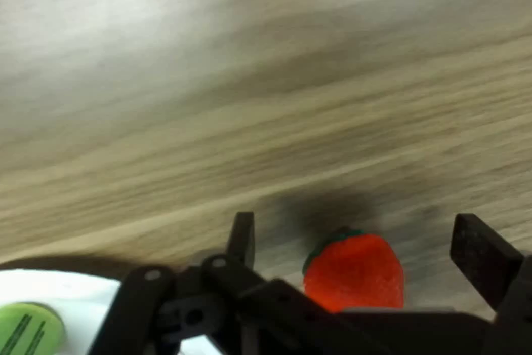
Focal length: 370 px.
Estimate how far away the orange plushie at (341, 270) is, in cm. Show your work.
Physical size ~ 4.3 cm
Opposite edges: (304, 273), (401, 266)
Apparent size = sqrt((401 - 304)**2 + (273 - 266)**2) = 97 px
Distance from the camera = focal length * physical size / apparent size = 370 * 4.3 / 97 = 16.4 cm
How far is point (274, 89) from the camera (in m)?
0.165
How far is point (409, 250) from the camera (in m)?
0.195
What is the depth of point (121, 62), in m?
0.161
